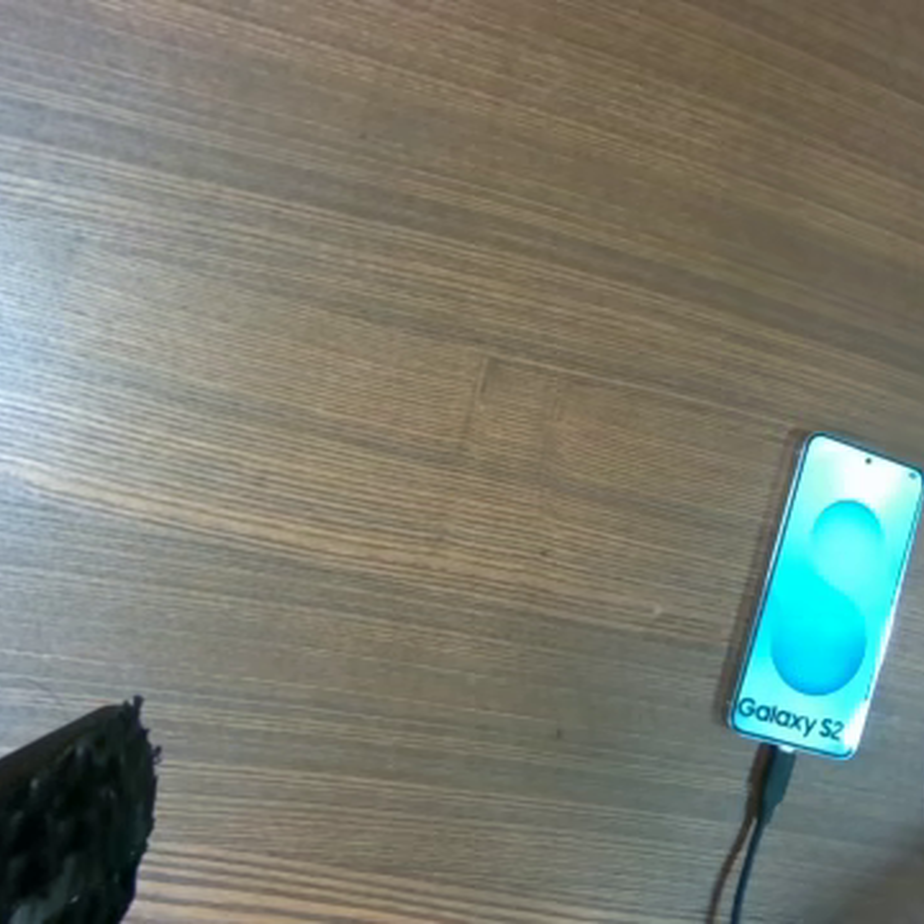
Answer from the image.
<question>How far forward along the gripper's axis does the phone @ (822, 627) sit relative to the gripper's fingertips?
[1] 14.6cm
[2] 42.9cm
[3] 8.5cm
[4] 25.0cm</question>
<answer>[4]</answer>
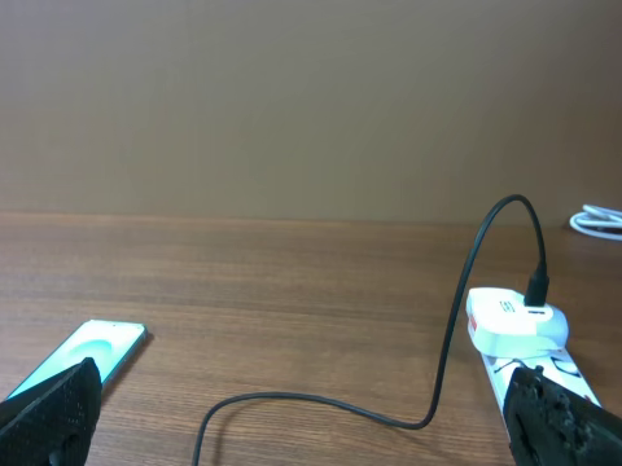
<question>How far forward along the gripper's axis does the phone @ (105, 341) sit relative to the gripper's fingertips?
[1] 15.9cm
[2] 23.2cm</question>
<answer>[2]</answer>
